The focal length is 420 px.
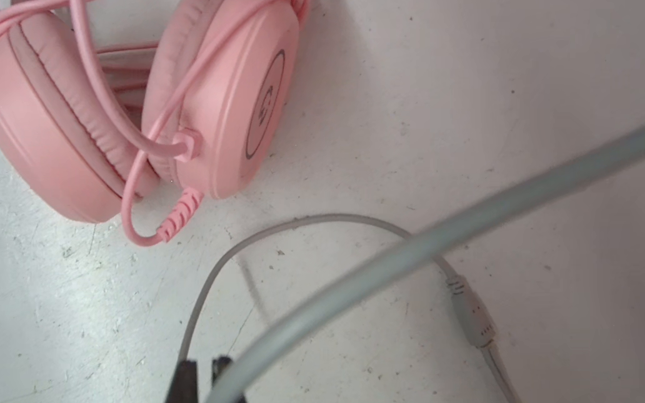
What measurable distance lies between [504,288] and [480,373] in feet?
0.15

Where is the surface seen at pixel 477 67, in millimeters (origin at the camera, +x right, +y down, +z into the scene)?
(89, -78, 281)

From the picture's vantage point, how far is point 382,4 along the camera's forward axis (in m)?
0.27

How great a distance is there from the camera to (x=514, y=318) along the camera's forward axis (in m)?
0.28

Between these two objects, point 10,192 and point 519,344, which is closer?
point 10,192

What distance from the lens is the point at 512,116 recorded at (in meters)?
0.28

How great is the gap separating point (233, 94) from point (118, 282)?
146 mm

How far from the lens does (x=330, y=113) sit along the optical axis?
26.4 cm

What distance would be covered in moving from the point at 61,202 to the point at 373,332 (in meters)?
0.18

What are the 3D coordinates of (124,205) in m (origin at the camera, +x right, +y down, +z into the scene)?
(-0.076, 0.002, 0.150)

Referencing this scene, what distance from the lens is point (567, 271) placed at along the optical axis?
0.28 metres

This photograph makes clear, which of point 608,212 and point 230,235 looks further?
point 608,212

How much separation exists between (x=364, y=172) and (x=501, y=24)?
121mm

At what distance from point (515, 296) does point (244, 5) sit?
21.5 cm

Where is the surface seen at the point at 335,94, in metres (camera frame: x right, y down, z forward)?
(0.006, -0.062, 0.265)

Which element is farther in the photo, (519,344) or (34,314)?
(519,344)

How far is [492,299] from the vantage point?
277 mm

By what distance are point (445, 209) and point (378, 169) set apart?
0.04 metres

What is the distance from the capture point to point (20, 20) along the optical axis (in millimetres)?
154

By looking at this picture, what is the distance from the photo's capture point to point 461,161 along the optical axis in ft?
0.91

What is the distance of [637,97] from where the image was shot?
0.30m
